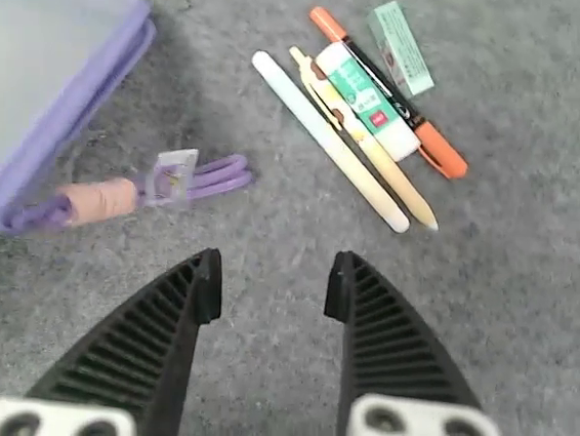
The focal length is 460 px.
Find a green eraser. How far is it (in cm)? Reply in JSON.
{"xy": [401, 46], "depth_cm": 28.8}
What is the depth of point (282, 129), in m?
0.292
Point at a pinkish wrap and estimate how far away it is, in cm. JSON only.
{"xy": [93, 198], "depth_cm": 24.1}
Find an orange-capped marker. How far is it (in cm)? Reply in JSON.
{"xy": [442, 159], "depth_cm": 28.6}
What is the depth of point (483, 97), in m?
0.304
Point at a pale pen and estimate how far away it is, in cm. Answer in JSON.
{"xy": [329, 144], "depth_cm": 28.7}
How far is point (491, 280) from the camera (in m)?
0.294
